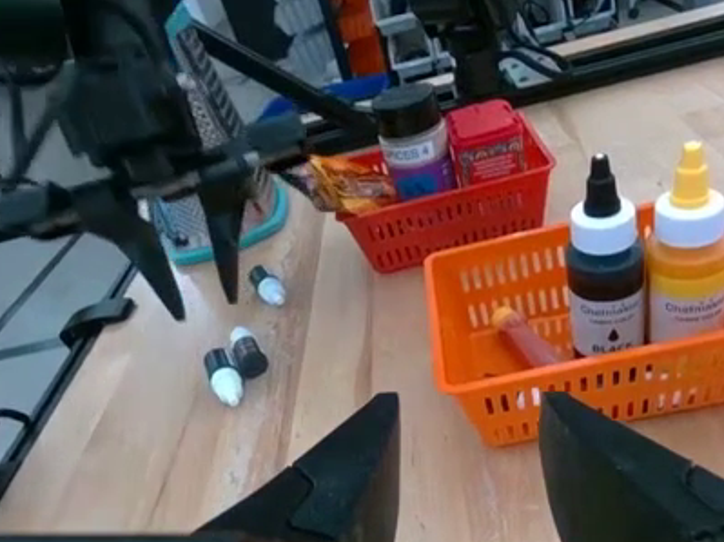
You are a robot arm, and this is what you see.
Q1. What forward advance puts the fingertips level with the orange bin at pixel <467, 214> in centimetres? Roughly is fine.
A1. 31

Q2. Sideways move to line up with the yellow bottle, please. Report lengths in centimetres. Roughly is fine.
A2. 10 to the right

Q3. How far does the arm still need to advance before the fingertips are even with the yellow bottle in centimetres? Roughly is fine.
A3. 14

